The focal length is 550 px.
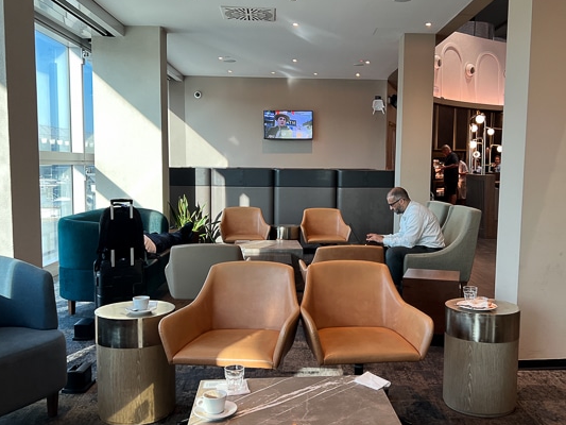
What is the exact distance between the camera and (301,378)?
8.61 ft

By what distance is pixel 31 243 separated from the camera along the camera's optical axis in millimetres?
4186

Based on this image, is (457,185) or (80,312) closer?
(80,312)

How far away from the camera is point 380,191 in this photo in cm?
853

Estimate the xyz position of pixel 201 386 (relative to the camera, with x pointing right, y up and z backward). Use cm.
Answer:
(-37, -80, -253)

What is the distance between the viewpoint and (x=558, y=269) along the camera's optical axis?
371 cm

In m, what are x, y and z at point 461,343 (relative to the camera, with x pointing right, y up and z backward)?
(1.04, -0.76, -3.10)

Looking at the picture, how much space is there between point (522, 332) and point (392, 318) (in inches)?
44.9

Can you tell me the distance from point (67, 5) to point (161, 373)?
5.07 meters

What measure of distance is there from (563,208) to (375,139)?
29.9 ft

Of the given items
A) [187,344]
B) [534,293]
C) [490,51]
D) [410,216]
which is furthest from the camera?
[490,51]

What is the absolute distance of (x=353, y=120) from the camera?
12.6 m

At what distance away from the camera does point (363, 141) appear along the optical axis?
1266cm

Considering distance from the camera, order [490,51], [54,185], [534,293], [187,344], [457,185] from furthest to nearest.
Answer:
[490,51], [457,185], [54,185], [534,293], [187,344]

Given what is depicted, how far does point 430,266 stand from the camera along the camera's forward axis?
17.2 feet

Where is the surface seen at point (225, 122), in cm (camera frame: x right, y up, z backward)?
(-130, 205, -1270)

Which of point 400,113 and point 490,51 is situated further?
point 490,51

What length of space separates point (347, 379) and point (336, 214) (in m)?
5.01

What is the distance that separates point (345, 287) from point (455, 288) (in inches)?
54.6

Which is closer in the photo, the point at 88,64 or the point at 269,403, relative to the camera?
the point at 269,403

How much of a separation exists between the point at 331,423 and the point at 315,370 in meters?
1.73

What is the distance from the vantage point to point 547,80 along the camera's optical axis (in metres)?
3.62

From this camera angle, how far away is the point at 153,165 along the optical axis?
313 inches
